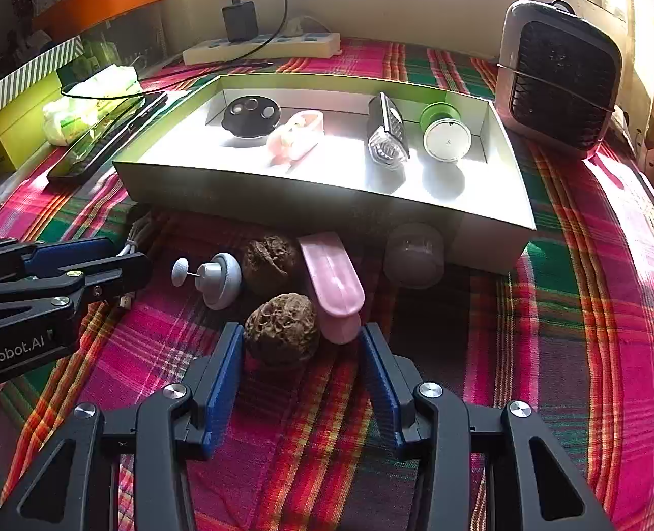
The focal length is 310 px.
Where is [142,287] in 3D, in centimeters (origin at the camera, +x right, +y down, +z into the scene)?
(-9.5, 1.2, 14.1)

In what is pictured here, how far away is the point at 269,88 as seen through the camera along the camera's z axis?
0.244 metres

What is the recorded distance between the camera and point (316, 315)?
11.6 centimetres

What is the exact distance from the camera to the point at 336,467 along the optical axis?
9.9 centimetres

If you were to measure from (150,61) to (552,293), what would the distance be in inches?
27.44

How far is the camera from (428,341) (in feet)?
0.424

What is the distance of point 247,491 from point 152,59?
2.242 ft

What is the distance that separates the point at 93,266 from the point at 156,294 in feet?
0.131

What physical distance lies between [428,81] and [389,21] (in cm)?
21.3

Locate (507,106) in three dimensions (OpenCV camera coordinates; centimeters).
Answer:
(16.6, -13.8, 22.1)

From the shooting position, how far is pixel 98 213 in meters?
0.185

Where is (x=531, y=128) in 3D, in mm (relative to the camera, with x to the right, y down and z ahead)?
(189, -119, 219)

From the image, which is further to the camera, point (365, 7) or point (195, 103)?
point (365, 7)

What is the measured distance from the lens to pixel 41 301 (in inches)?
2.76

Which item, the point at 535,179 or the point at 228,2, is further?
the point at 228,2

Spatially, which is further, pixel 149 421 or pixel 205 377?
pixel 205 377

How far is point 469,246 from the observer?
5.45 inches

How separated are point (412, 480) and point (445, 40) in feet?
1.921

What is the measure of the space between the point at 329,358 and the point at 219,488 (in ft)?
0.232

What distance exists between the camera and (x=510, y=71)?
0.644 feet

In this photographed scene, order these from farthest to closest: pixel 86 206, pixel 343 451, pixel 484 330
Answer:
pixel 86 206
pixel 484 330
pixel 343 451

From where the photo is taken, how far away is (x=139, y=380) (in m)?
0.116

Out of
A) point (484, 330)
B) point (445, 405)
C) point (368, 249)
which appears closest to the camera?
point (445, 405)
